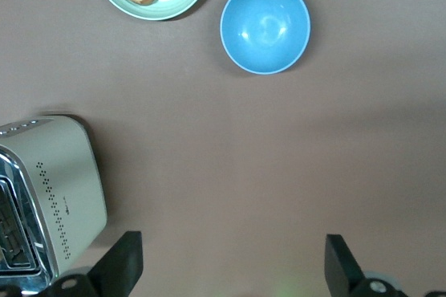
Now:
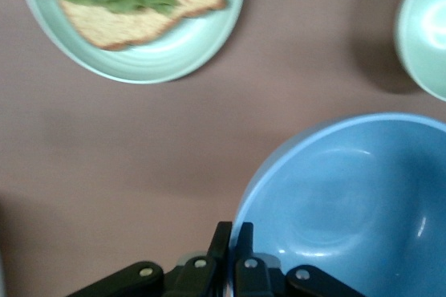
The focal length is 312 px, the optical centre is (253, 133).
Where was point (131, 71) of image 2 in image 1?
[159, 14]
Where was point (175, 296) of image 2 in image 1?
on the gripper
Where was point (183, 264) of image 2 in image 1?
on the gripper
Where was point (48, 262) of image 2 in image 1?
[127, 165]
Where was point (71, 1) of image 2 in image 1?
out of view
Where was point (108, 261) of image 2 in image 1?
[165, 155]
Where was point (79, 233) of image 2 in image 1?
[143, 138]
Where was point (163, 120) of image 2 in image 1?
[183, 44]
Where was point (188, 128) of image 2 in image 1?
[200, 46]
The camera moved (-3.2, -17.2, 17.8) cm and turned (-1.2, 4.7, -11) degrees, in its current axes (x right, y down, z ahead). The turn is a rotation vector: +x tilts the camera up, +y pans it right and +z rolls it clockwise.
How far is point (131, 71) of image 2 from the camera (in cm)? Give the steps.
In image 1: (159, 14)
Lens distortion: small
Without the rotation = (159, 14) rotated by (1.2, -4.7, 11) degrees = (156, -16)
Parallax in y = -16 - 71 = -87 px
Pixels from centre = -16 - 133 = -149 px
Depth = (focal length * move down - pixels from centre * move ahead) / parallax = (312 * (-17.2) - (-149) * 17.8) / (-87) = (-5366.4 - (-2652.2)) / (-87) = -2714.2 / (-87) = 31.2 cm
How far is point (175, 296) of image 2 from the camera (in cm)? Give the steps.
In image 1: it moves with the camera, so can't triangulate
Depth: about 9.1 cm
